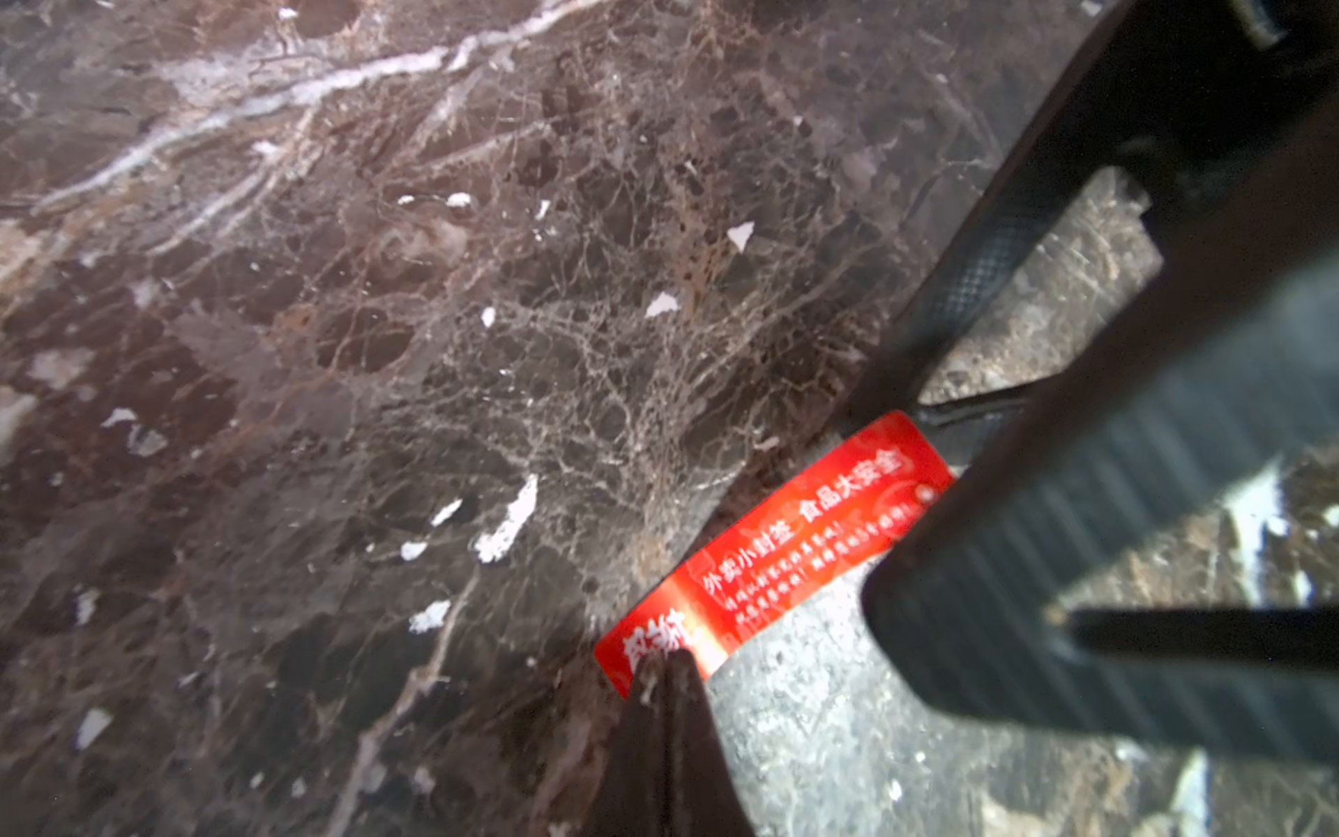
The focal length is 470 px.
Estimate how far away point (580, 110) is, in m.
0.122
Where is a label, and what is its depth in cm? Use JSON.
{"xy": [798, 536], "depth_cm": 9.6}
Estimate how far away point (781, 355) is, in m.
0.115
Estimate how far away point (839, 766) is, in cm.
9.8
